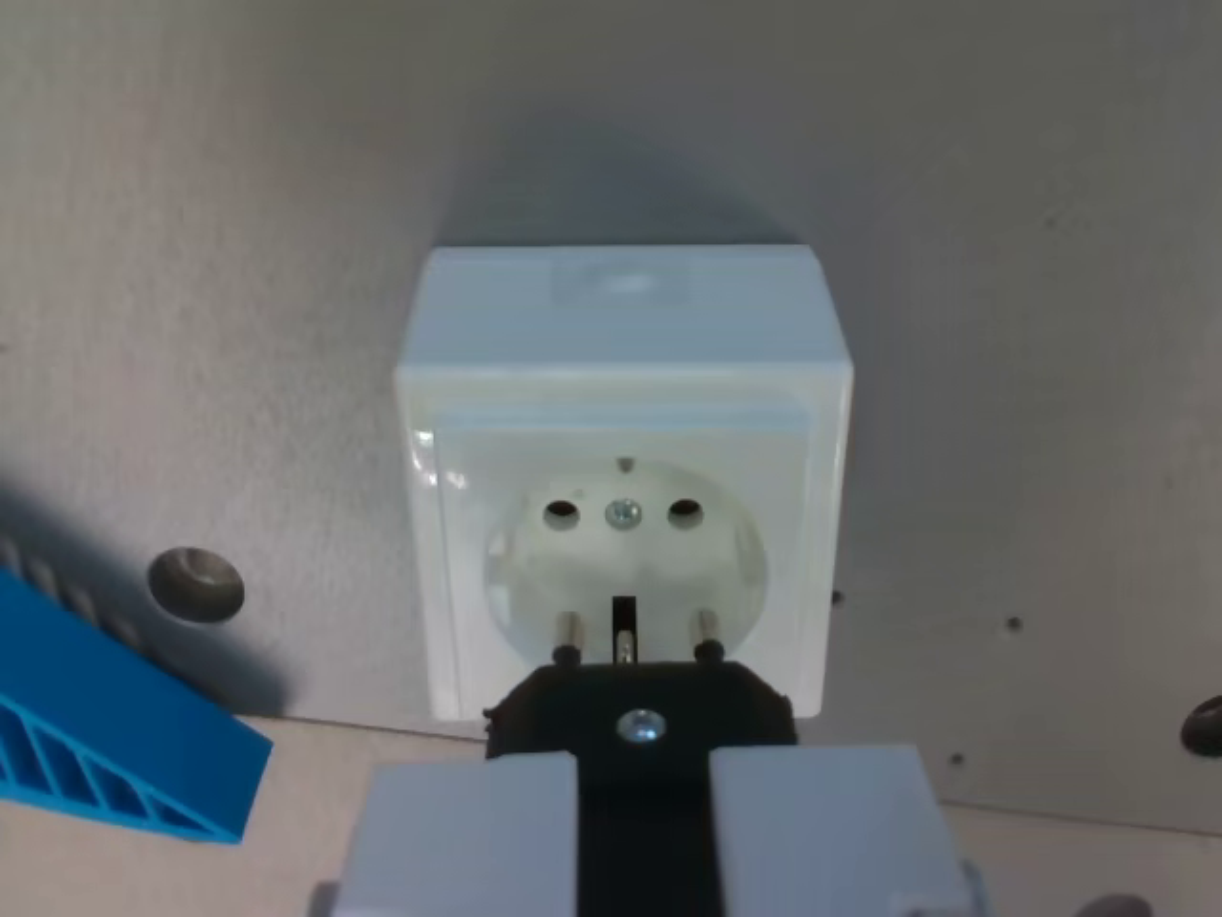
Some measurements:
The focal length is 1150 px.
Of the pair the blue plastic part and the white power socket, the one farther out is the blue plastic part.
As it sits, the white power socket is 5.1 centimeters tall.
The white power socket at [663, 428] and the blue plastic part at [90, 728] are 12.5 centimeters apart.
